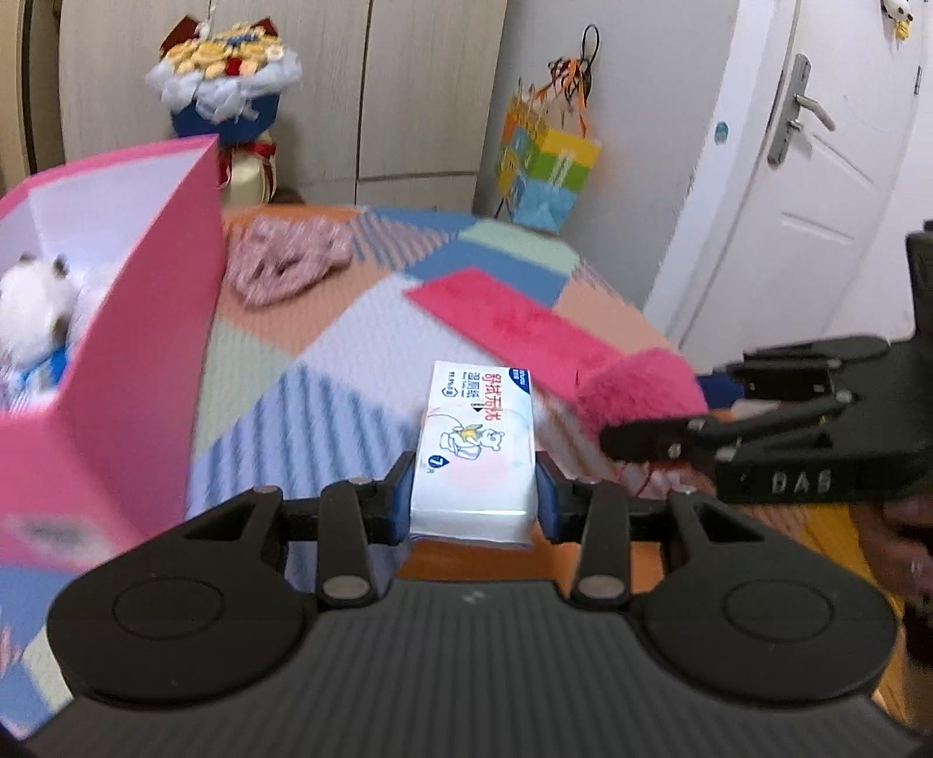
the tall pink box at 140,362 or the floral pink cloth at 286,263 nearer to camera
The tall pink box
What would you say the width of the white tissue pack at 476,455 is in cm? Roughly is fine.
4 cm
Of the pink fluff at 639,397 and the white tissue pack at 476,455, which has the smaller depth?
The white tissue pack
